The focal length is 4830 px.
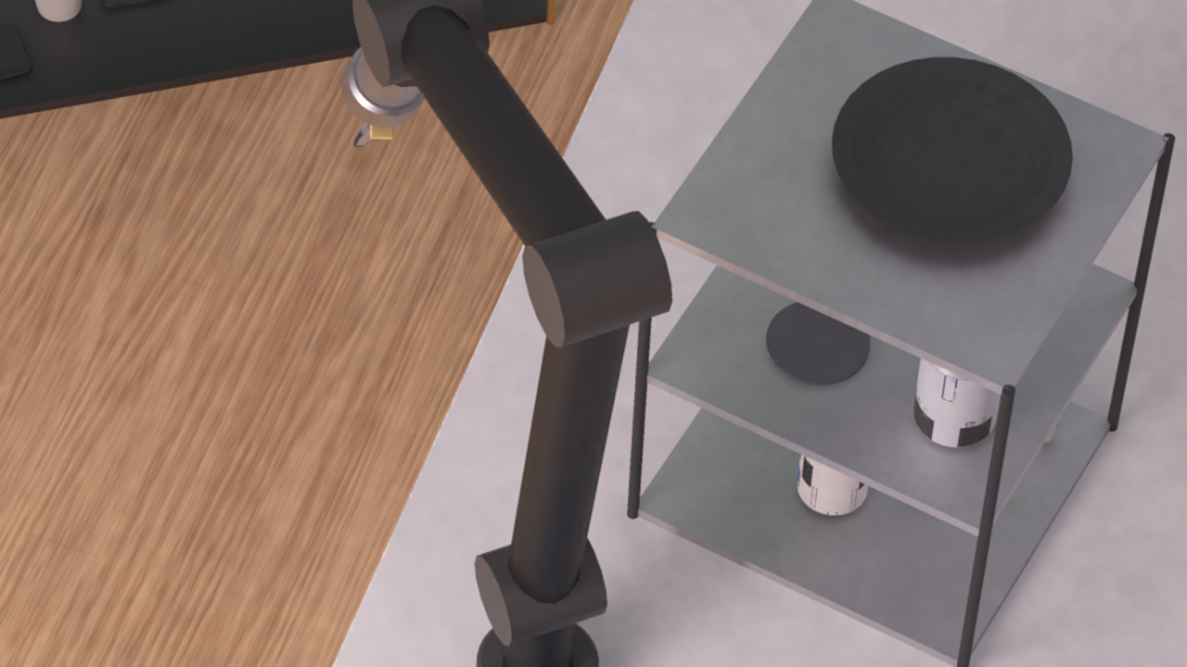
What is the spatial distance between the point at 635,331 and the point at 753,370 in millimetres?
321

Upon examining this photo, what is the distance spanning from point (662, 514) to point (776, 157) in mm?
441

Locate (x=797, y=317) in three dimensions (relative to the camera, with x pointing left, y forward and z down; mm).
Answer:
(-185, 4383, -15)

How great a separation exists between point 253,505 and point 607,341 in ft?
5.159

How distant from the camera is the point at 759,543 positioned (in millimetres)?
4495

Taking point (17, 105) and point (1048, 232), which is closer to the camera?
point (1048, 232)

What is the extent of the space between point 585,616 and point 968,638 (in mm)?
362

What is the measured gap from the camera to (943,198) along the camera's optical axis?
13.777 ft

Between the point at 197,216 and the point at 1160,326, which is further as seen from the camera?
the point at 197,216

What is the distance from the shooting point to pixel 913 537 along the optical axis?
4.504 meters

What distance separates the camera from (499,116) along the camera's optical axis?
395.1cm

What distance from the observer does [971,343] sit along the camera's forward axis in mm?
4111

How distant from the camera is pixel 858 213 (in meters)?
4.192

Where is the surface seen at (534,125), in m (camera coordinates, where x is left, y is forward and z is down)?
(0.048, 3.949, -0.170)

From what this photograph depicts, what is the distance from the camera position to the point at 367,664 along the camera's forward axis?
14.484 feet

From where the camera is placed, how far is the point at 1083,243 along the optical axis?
4.179 meters

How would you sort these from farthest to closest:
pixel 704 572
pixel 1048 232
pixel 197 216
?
1. pixel 197 216
2. pixel 704 572
3. pixel 1048 232
